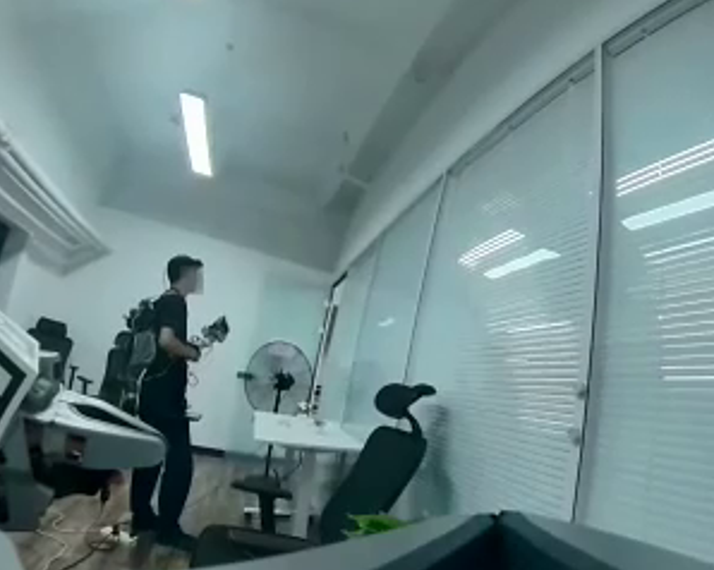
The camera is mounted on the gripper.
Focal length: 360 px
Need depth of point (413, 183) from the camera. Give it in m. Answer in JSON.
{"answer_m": 2.46}
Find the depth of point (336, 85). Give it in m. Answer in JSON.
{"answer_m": 2.87}
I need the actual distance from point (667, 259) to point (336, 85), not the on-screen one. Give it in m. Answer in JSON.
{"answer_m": 2.89}
